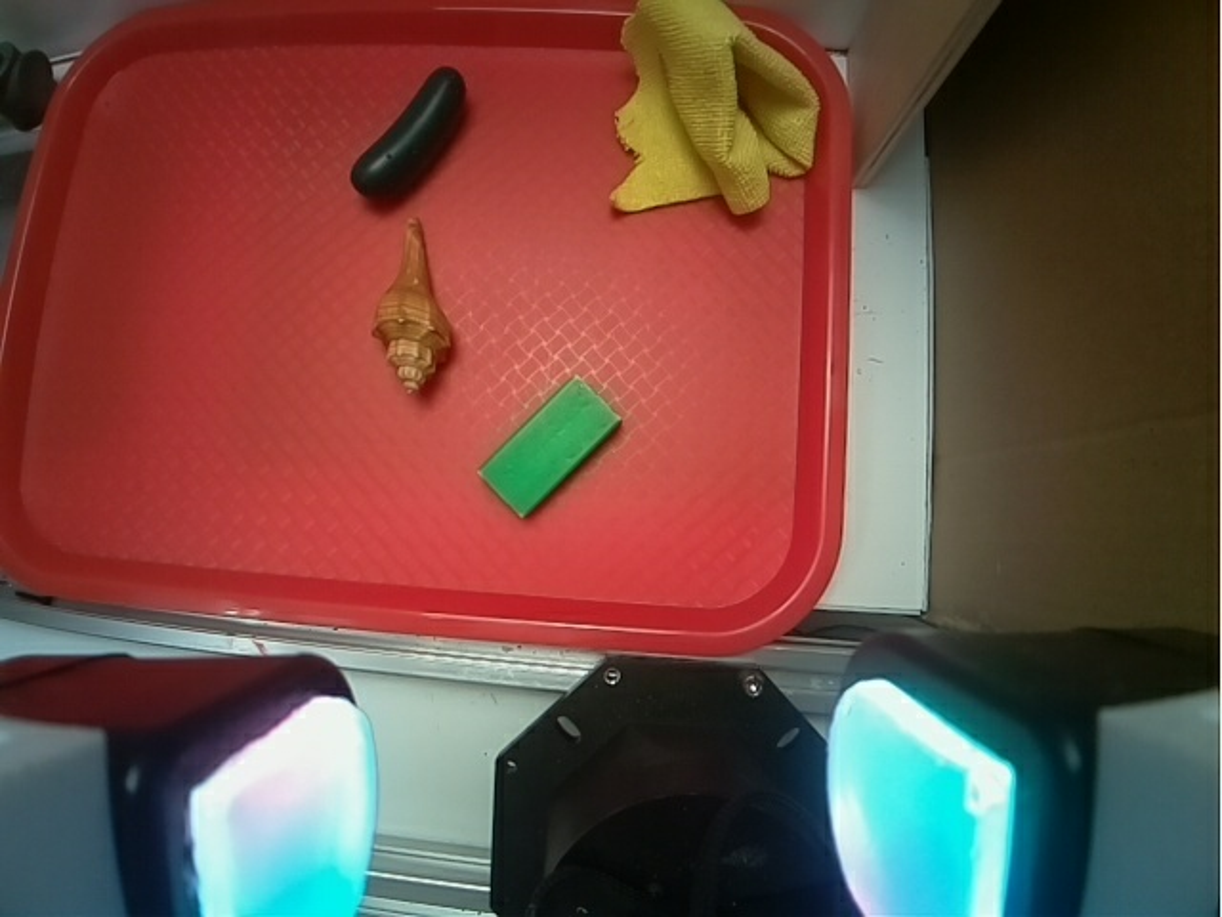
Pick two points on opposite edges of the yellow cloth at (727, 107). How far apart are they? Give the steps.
Physical size: about 9.1 cm
Opposite edges: (622, 106), (817, 109)
Size in pixels = sqrt((817 - 622)^2 + (109 - 106)^2) = 195 px
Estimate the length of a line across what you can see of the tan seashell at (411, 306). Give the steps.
Physical size: about 2.8 cm
Opposite edges: (376, 317), (436, 299)
Size in pixels = sqrt((436 - 376)^2 + (317 - 299)^2) = 63 px
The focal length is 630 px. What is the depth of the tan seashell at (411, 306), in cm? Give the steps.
Distance = focal length * physical size / size in pixels = 630 * 2.8 / 63 = 28.0 cm
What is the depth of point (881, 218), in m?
0.30
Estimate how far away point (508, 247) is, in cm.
30.0
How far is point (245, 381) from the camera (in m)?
0.30
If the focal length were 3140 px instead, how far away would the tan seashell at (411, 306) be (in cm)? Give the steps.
Distance = focal length * physical size / size in pixels = 3140 * 2.8 / 63 = 139.6 cm
